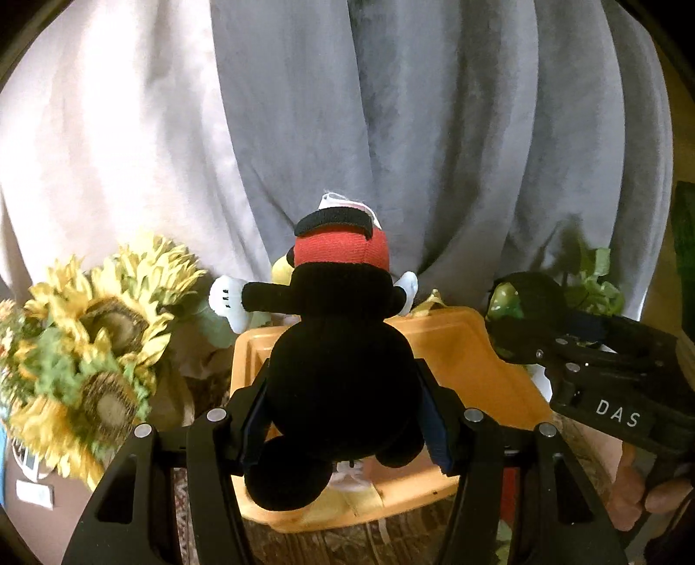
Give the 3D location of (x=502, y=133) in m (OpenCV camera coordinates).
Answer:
(0.154, -0.159, 0.192)

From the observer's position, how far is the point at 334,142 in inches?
8.05

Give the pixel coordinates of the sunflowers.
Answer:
(100, 348)

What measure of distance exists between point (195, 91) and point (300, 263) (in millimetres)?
274

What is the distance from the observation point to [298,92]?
0.176 m

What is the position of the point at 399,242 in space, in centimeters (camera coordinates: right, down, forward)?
(6.5, -6.3, 31.2)

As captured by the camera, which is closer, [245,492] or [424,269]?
[245,492]

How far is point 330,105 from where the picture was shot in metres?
0.182

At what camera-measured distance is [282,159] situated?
22.9 centimetres

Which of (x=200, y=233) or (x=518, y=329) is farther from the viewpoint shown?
(x=200, y=233)

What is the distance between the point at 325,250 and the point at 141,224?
0.259 metres

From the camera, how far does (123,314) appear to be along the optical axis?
0.160 metres

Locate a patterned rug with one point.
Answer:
[348, 543]

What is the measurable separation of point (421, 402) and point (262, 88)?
27.0cm

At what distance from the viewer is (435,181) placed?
0.910 ft

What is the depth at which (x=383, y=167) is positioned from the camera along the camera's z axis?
0.244 m

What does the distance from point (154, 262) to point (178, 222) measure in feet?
0.231

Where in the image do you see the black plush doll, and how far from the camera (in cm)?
(343, 361), 8.8 cm

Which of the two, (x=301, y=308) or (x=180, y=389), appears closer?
(x=301, y=308)

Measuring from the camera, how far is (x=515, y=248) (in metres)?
0.367
